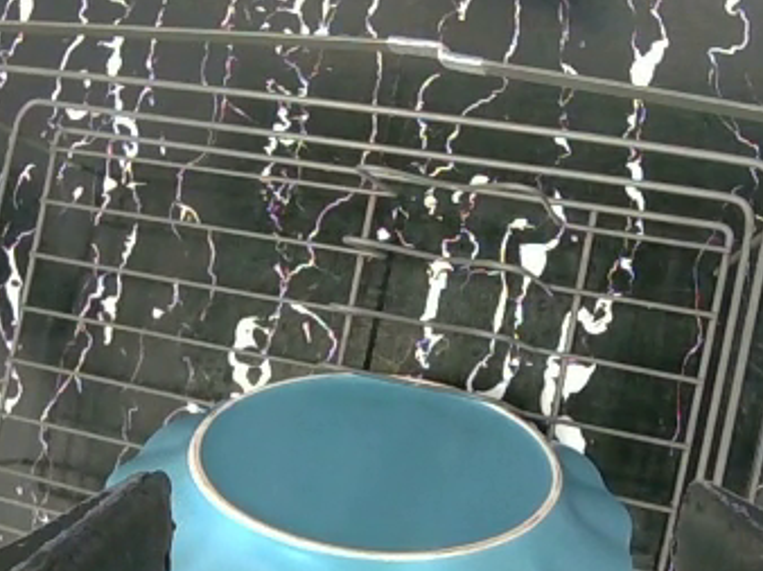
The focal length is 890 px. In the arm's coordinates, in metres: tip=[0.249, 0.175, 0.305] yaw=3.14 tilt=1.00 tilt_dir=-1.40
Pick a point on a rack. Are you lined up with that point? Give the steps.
Rack: pixel (371, 172)
Spot straight below the gripper: (557, 488)
Gap right in the picture ~ -0.105 m
Gap up in the picture ~ 0.165 m
Picture right, in the arm's axes = (cos(yaw), sin(yaw)) = (cos(3.14), sin(3.14)) = (-1.000, 0.002)
Picture up, in the arm's axes = (-sin(yaw), cos(yaw)) = (-0.002, -1.000)
Move = gap right * picture right + gap up * picture up = -0.105 * (-1.000, 0.002) + 0.165 * (-0.002, -1.000) = (0.105, -0.165) m
New position = tip + move = (0.249, 0.175) + (0.105, -0.165) = (0.354, 0.010) m
Length of the move = sqrt(0.105**2 + (-0.165)**2) = 0.196 m
Lined up (within 0.02 m)? 0.196 >= 0.02, so no
